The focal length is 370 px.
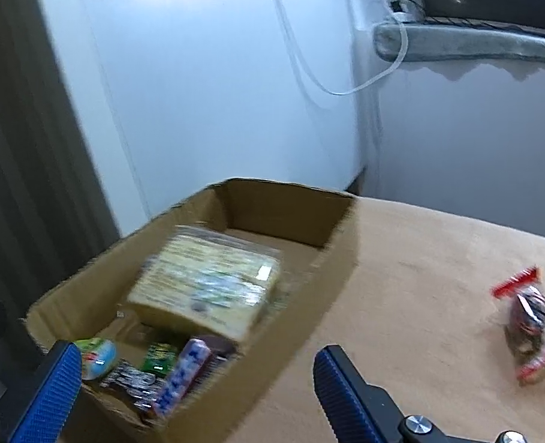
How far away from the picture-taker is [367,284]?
0.317 metres

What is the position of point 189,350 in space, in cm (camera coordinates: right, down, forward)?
(-5.0, 8.1, 21.9)

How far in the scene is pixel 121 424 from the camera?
6.71 inches

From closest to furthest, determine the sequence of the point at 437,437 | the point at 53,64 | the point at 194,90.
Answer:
1. the point at 437,437
2. the point at 53,64
3. the point at 194,90

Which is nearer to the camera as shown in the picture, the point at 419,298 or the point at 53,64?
the point at 53,64

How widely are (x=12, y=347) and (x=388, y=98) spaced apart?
827 millimetres

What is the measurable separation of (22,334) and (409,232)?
467 millimetres

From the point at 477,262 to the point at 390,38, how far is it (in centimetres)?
55.6

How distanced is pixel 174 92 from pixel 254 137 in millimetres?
150

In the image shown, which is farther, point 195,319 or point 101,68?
point 101,68

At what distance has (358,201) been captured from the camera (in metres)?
0.318

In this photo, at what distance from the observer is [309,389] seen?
9.09 inches

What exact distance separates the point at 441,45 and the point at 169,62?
1.897 ft

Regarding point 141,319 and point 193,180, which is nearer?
point 141,319

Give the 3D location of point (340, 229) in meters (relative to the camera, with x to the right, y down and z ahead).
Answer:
(0.052, 0.006, 0.278)

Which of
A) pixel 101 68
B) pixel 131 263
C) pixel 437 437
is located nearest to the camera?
pixel 437 437

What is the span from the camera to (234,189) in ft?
1.319

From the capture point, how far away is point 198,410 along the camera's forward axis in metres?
0.167

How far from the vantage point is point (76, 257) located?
1.343ft

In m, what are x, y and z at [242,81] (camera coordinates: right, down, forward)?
(-0.032, -0.176, 0.445)

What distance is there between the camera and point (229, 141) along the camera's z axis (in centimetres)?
44.4

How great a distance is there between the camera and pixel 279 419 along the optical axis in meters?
0.211

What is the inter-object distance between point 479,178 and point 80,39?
77.5 cm
